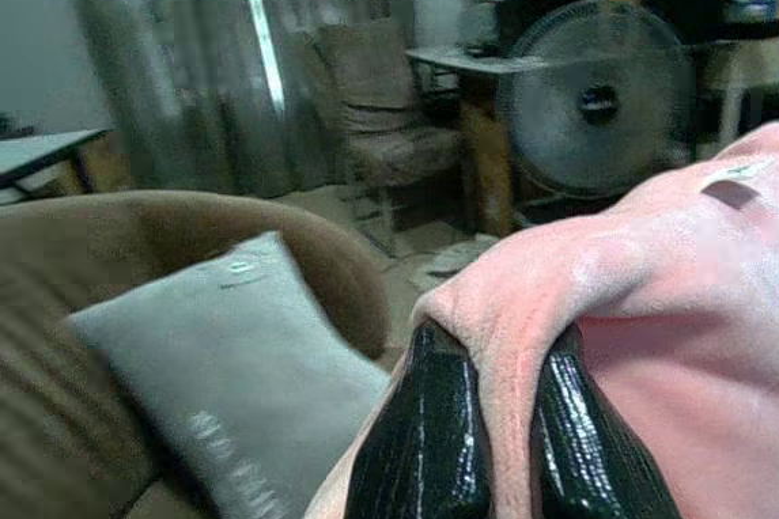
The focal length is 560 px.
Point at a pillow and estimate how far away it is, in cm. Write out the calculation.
Position in the image: (224, 348)
Endpoints: (175, 450), (342, 339)
Apparent size = sqrt((342 - 175)**2 + (450 - 339)**2) = 201 px
Real size ~ 22.1 cm
Distance = focal length * real size / apparent size = 560 * 22.1 / 201 = 61.6 cm
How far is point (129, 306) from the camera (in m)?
0.685
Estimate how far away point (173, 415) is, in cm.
61.1
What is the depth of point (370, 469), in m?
0.064
